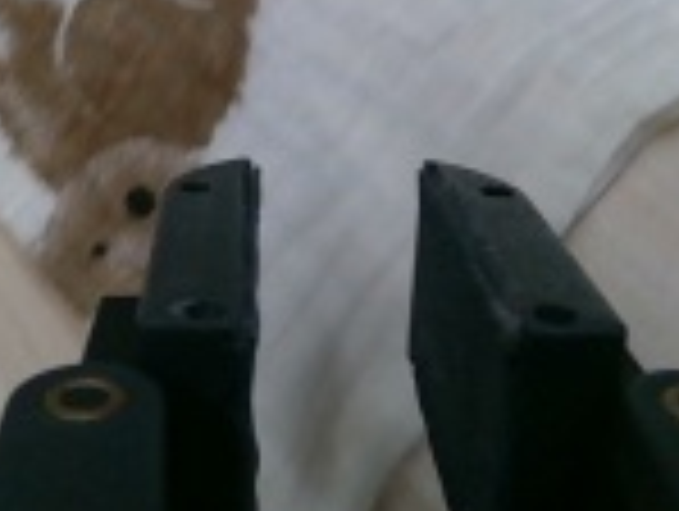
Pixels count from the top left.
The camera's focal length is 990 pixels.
Operator: From the camera's point of view, is pixel x=38, y=449 more than 10 cm away?
Robot: No
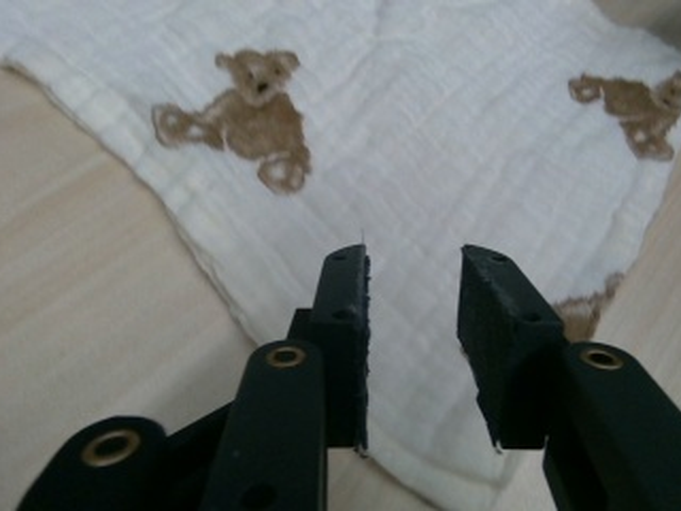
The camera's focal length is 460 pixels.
Operator: From the camera's point of view, is pixel x=173, y=343 more than 6 cm away?
Robot: Yes
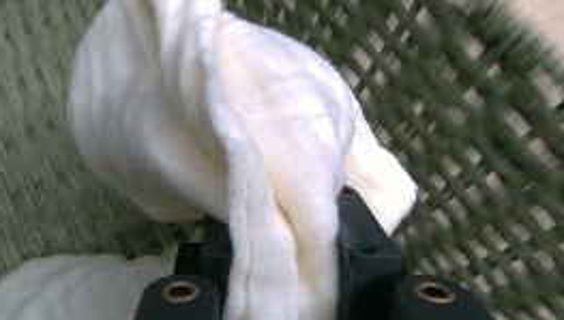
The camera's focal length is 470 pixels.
Operator: From the camera's point of view, is pixel x=494, y=293 more than 8 cm away?
Robot: Yes
